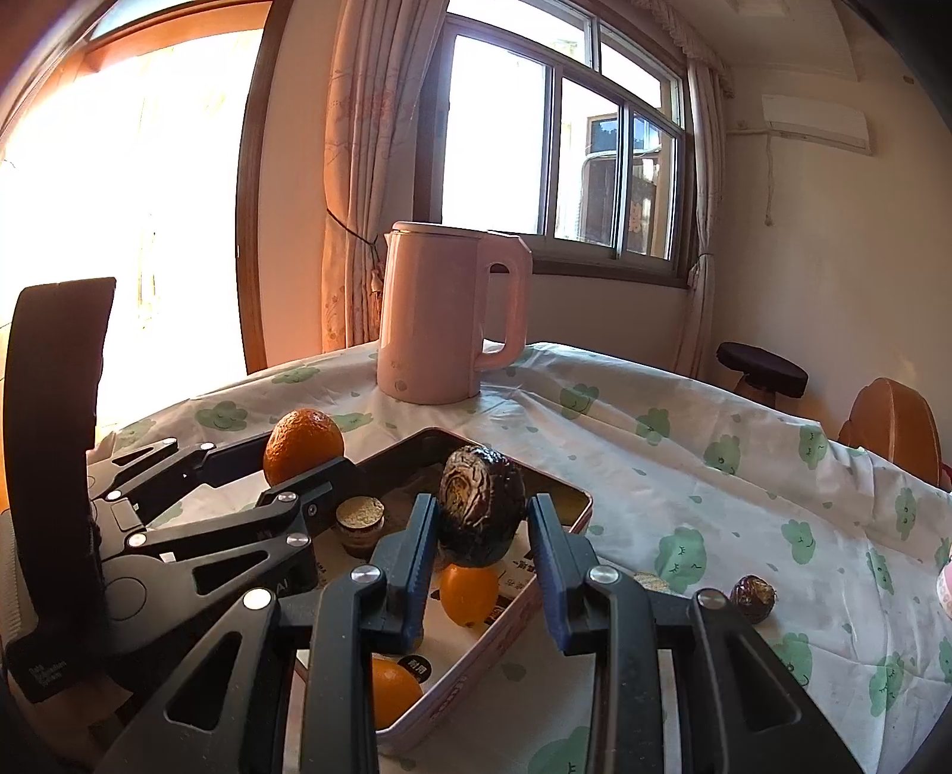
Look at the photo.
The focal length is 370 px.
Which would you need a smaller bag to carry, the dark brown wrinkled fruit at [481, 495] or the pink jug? The dark brown wrinkled fruit
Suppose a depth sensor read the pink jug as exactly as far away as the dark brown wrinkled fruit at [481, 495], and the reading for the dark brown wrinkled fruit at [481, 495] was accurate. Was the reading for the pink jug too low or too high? Too low
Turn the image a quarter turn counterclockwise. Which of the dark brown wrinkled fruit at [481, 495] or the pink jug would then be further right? The dark brown wrinkled fruit
